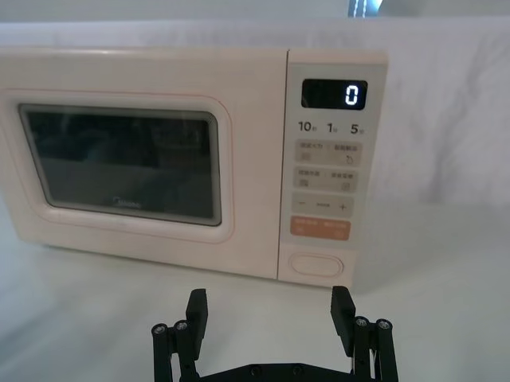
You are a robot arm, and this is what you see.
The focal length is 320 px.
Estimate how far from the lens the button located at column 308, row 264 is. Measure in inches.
I'd estimate 13.2 inches.
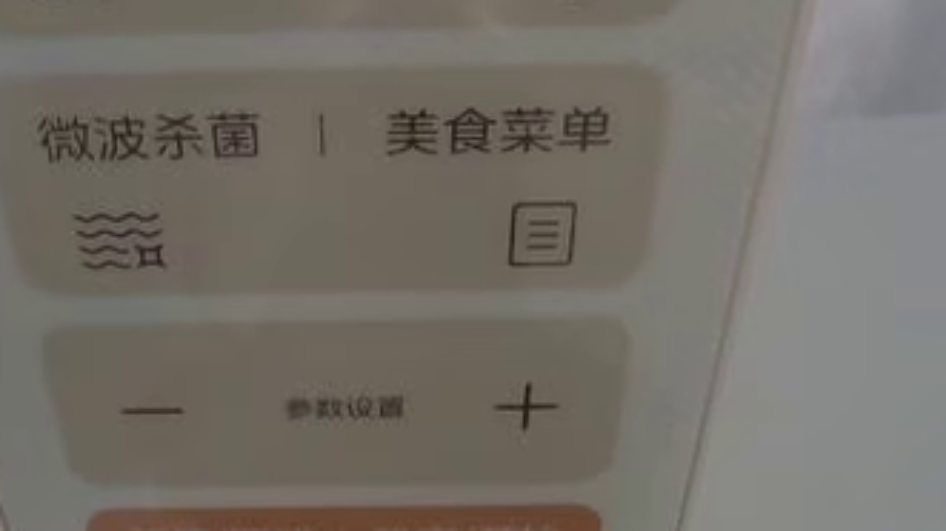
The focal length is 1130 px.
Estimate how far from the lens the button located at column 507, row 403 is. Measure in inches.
I'd estimate 4.5 inches.
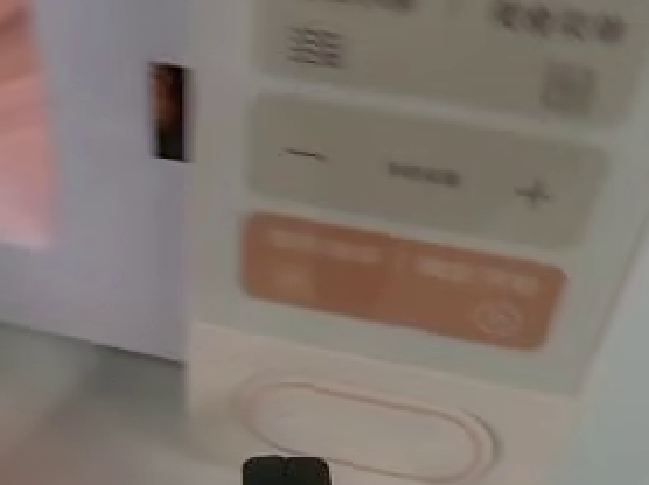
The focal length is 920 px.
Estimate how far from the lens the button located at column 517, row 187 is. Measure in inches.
I'd estimate 6.4 inches.
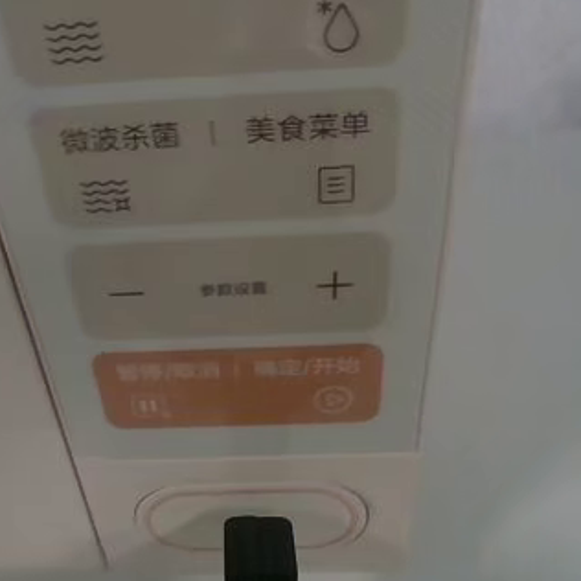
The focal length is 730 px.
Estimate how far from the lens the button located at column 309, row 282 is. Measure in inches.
I'd estimate 5.2 inches.
